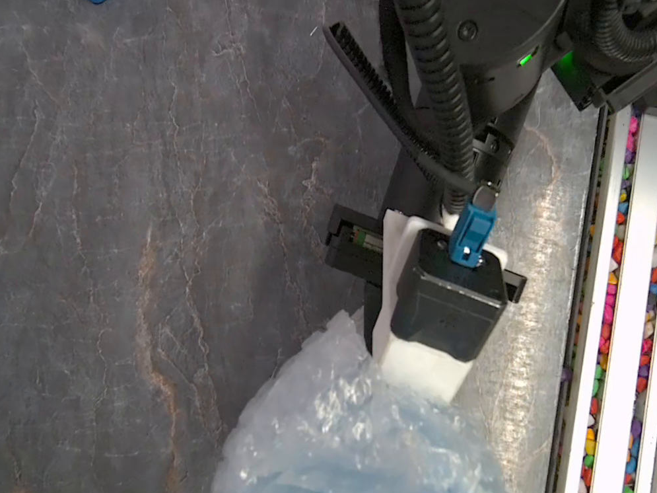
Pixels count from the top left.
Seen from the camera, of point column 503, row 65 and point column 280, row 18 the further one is point column 280, row 18.
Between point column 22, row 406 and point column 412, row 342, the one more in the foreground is point column 412, row 342.
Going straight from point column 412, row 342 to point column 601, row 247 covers 9.2 inches.
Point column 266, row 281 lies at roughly 12.3 inches from the camera.
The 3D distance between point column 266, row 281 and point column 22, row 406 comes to 7.1 inches.
